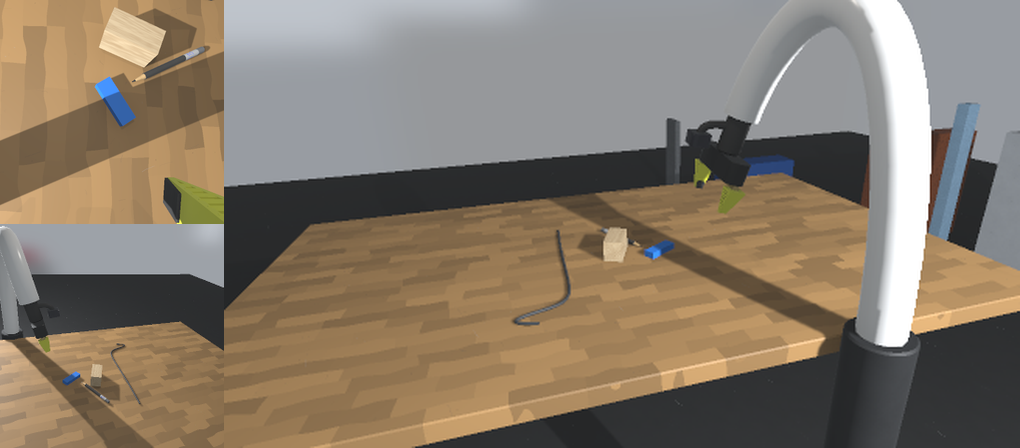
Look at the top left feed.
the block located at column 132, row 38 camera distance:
20.7 centimeters
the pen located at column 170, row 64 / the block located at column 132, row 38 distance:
7.7 centimeters
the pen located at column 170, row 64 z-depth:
25.1 centimeters
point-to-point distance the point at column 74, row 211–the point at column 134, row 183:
8.4 centimeters
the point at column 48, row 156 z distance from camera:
19.9 centimeters
